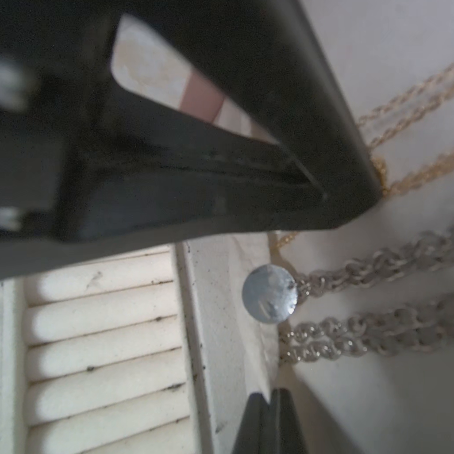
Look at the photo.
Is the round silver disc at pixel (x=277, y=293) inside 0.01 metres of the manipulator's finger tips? no
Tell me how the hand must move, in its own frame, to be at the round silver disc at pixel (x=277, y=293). 0.004 metres to the right; 0.031 metres up; 0.010 metres forward
